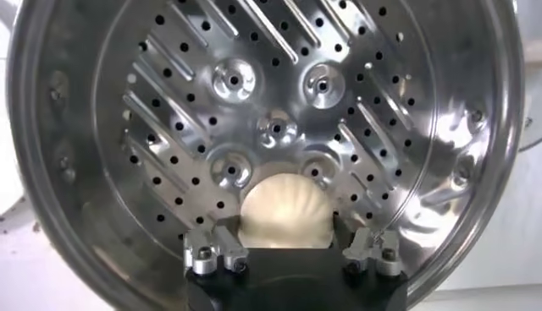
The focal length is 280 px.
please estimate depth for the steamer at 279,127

0.237 meters

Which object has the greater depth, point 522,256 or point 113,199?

point 522,256

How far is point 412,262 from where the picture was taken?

0.203 meters

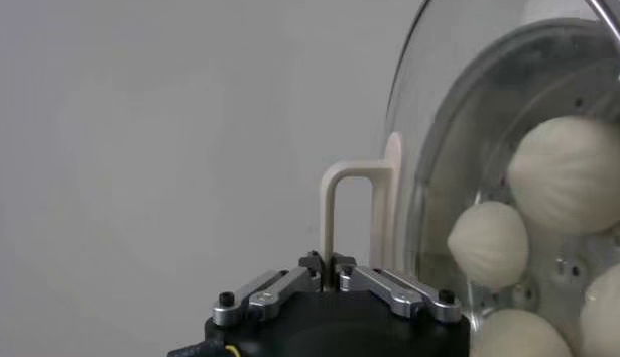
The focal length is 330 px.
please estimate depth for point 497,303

0.305 meters

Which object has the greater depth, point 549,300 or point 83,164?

point 83,164

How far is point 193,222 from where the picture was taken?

0.525 meters

